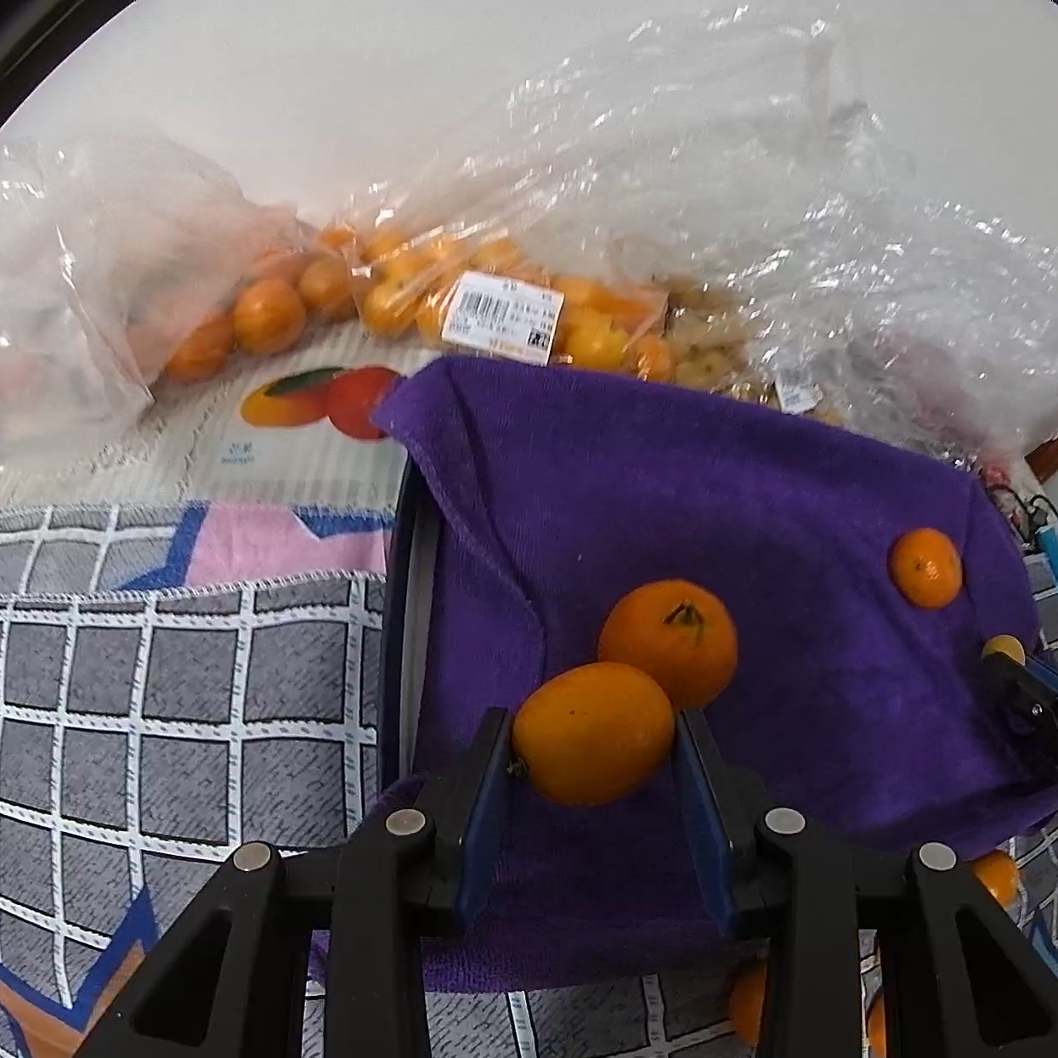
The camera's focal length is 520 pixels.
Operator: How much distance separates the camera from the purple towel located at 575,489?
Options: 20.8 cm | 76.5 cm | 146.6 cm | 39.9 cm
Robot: 20.8 cm
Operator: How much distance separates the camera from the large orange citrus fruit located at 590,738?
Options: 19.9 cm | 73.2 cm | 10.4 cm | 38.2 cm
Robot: 10.4 cm
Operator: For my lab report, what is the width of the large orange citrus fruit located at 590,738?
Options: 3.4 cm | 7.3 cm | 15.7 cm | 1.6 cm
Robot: 3.4 cm
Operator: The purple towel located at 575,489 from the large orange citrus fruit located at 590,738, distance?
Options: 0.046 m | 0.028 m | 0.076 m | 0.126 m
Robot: 0.126 m
